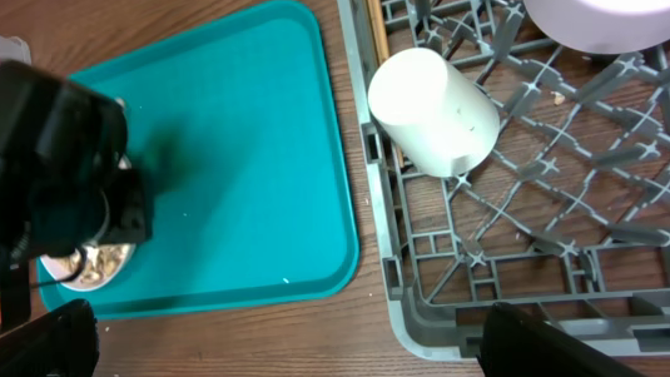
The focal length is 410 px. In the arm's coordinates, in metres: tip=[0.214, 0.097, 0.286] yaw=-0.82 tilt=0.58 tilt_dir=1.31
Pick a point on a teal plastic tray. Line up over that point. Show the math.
Teal plastic tray: at (234, 145)
Spot straight below the gripper: (383, 242)
Gap right in the picture ≈ -0.167 m
Gap up in the picture ≈ 0.086 m
Picture right, in the arm's axes = (cos(yaw), sin(yaw)) = (cos(-0.82), sin(-0.82)) = (0.682, -0.731)
Picture up, in the arm's axes = (-sin(yaw), cos(yaw)) = (0.731, 0.682)
Move = gap right × picture right + gap up × picture up = -0.167 × (0.682, -0.731) + 0.086 × (0.731, 0.682) = (-0.051, 0.181) m
Target = tip + move = (0.214, 0.097) + (-0.051, 0.181) = (0.163, 0.278) m
Distance to move = √((-0.051)² + 0.181²) = 0.188 m
Lined up before moving (within 0.02 m)? 0.188 ≥ 0.02, so no
